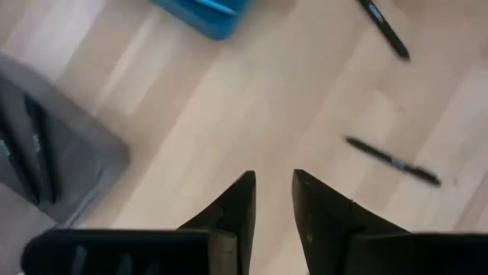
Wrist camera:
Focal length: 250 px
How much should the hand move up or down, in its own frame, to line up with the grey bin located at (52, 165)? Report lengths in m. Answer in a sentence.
Go 0.070 m down.
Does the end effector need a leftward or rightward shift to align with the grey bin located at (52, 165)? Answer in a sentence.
I'm going with left.
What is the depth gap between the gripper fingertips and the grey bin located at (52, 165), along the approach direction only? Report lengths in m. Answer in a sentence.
I'd say 0.162 m.
